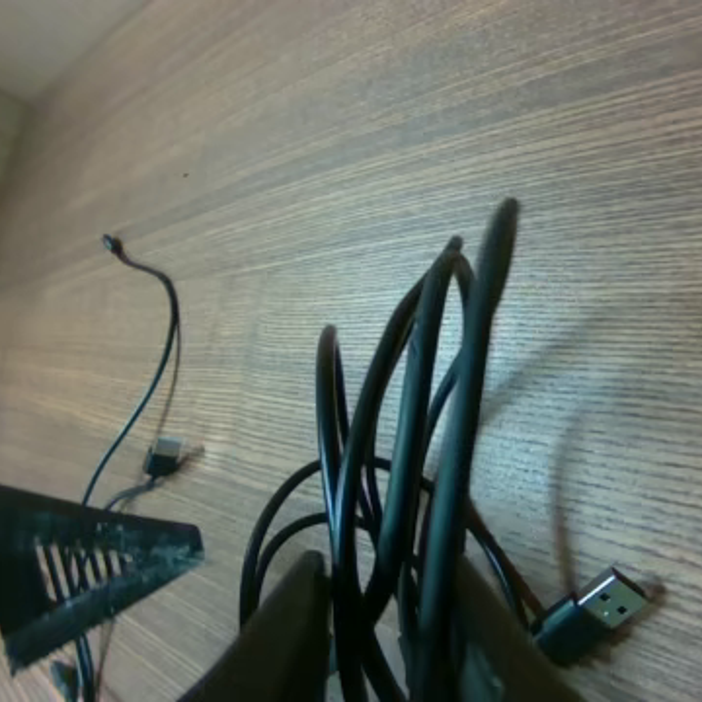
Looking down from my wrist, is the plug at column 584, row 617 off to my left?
nope
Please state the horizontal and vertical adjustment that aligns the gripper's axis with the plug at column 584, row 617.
right 51 mm and down 58 mm
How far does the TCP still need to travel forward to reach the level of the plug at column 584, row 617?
47 mm
